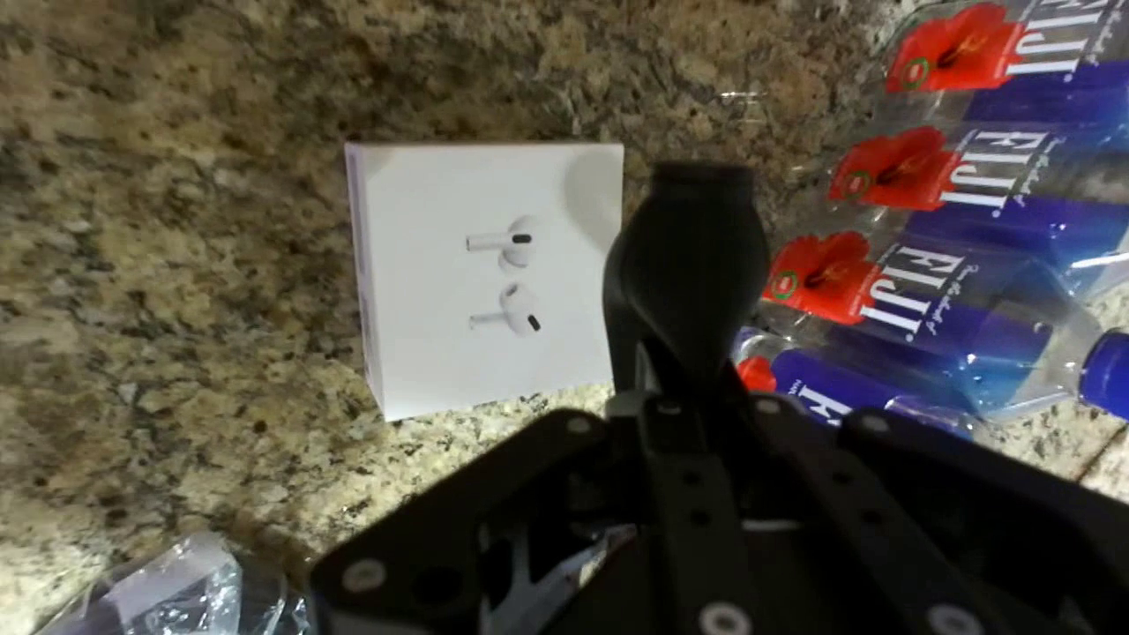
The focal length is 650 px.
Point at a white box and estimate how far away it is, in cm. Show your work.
Pixel: (437, 195)
Edges: (484, 145), (484, 401)
Apparent size = 401 - 145 = 256 px
Physical size ≈ 9.9 cm
Distance from the camera = focal length × physical size / apparent size = 650 × 9.9 / 256 = 25.1 cm
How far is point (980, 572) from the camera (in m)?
0.105
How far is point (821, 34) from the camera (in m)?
0.341
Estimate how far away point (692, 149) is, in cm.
32.5
